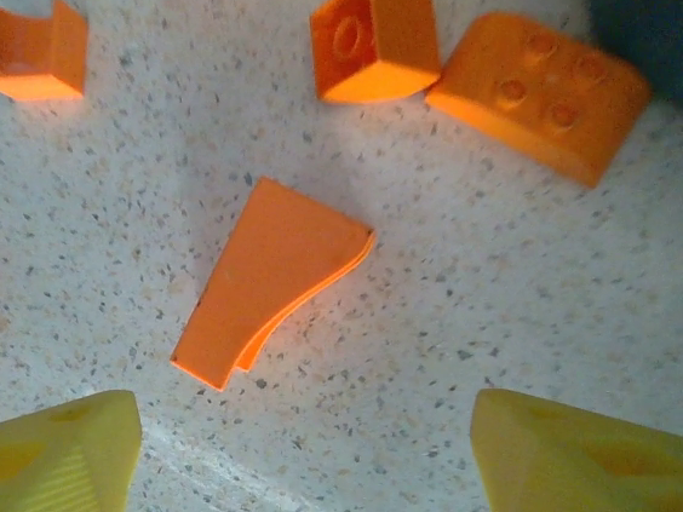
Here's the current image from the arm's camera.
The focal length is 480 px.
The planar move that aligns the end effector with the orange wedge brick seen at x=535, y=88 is seven centimetres right and five centimetres up.
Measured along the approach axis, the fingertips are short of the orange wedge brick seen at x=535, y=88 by eight centimetres.
